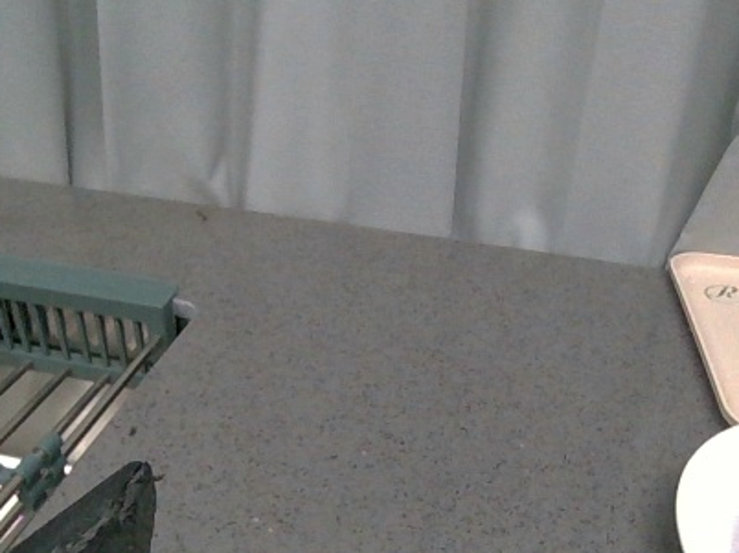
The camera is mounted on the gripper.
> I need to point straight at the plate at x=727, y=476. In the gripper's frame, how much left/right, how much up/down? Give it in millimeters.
Right: 178 millimeters, then down: 193 millimeters
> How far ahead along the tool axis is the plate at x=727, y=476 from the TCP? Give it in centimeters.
Approximately 23.6 centimeters
